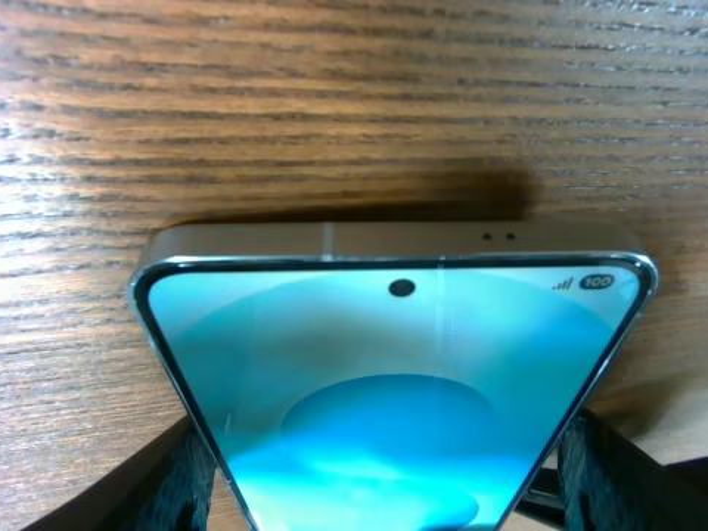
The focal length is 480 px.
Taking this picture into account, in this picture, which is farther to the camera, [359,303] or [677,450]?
[677,450]

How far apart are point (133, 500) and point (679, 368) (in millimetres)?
140

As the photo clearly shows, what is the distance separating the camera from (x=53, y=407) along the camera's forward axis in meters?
0.09

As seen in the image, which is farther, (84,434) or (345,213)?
(84,434)

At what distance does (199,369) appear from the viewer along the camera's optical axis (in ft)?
0.24

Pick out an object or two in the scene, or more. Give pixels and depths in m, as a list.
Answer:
- phone (394, 368): 0.074 m

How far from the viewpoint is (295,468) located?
0.10 meters

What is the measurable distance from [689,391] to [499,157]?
133 millimetres

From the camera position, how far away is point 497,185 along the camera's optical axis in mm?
69

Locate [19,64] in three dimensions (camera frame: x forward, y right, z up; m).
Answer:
(0.048, -0.032, 0.019)

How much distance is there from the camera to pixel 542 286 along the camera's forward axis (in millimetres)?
62

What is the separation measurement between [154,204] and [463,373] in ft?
0.17

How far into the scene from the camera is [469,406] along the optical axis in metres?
0.08

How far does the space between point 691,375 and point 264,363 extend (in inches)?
5.30

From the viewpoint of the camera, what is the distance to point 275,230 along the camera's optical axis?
0.203ft

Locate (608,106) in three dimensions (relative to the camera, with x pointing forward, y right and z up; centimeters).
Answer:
(6.2, 3.4, 2.1)

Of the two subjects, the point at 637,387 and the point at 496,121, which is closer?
the point at 496,121

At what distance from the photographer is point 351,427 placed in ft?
0.28
